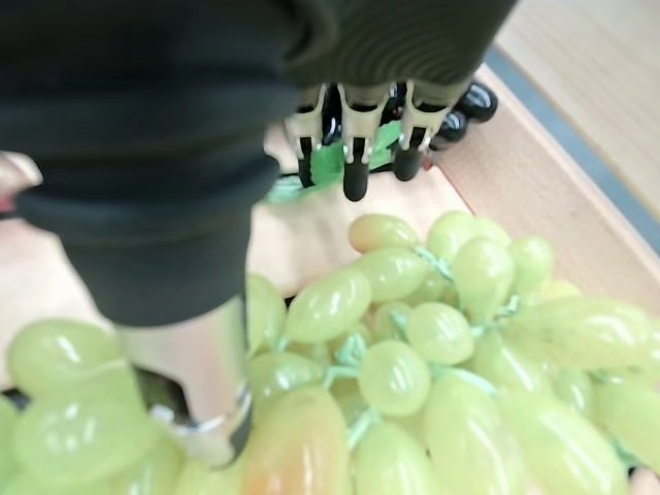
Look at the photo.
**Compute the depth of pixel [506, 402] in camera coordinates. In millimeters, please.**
98 mm.

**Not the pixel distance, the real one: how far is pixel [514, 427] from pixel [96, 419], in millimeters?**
114 mm.

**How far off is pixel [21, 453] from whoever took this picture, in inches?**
3.3 in.

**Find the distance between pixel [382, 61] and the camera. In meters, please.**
0.068 m.

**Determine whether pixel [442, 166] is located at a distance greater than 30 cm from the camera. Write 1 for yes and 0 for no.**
0

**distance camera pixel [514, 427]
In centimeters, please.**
9.2 cm.

